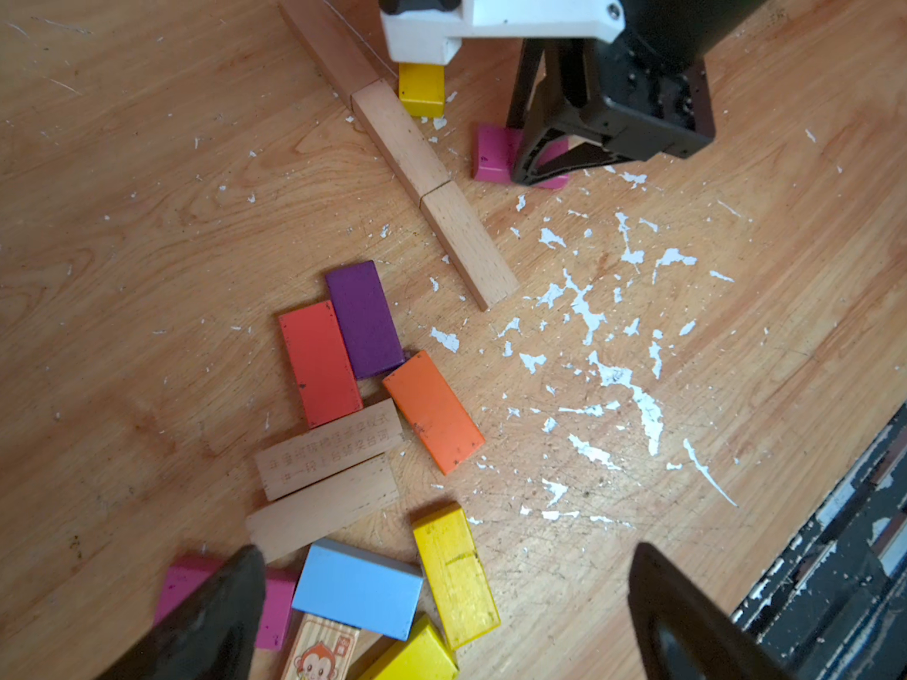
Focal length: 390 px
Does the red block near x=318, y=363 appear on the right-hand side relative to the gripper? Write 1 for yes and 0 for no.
0
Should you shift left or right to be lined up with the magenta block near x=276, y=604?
left
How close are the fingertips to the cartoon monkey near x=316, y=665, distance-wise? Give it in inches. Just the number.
6.0
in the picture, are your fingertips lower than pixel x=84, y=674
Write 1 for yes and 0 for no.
0
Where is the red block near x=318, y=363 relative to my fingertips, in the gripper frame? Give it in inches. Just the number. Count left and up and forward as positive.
[+2.8, -0.8, +4.9]
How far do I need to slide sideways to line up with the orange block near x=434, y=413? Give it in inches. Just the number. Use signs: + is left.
+0.3
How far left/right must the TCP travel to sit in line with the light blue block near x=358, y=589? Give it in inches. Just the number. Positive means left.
+1.8
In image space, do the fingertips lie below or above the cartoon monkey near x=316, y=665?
above
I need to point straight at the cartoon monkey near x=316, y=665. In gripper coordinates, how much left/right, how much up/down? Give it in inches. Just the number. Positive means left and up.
[+2.5, -5.1]
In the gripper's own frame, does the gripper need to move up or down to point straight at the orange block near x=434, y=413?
down
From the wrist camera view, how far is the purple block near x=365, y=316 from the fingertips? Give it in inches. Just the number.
6.0
